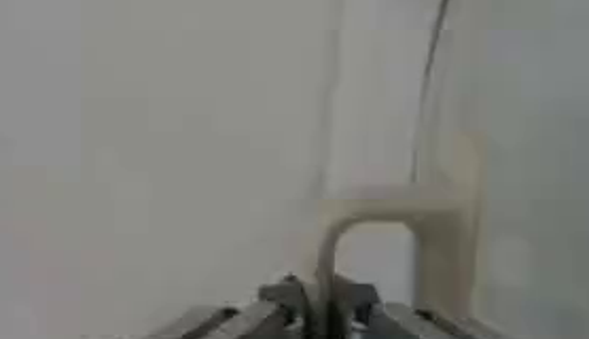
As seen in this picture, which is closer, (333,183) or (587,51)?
(587,51)

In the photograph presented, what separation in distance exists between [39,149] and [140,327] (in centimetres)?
18.4

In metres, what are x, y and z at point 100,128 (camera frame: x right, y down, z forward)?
(-0.168, -0.036, 0.601)

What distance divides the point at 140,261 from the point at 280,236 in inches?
5.00

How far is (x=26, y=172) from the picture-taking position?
0.60 meters

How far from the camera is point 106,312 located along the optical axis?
63.4cm

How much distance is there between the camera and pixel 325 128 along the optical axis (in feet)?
2.04

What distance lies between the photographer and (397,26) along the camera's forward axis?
1.513 ft

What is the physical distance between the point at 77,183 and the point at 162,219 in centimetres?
8.0

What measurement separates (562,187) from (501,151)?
5.3cm

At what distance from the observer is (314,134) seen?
624mm

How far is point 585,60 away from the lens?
0.837 ft

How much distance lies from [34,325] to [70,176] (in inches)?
5.47

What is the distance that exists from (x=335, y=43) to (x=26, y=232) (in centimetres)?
31.7

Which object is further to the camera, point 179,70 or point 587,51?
point 179,70

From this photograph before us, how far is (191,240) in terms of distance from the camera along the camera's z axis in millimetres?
631

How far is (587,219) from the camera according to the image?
0.25 metres

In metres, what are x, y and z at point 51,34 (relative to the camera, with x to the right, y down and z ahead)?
(-0.206, -0.114, 0.579)

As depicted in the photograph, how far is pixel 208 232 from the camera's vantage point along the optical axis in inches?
24.86

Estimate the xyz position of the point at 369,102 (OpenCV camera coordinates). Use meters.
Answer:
(0.056, -0.051, 0.522)
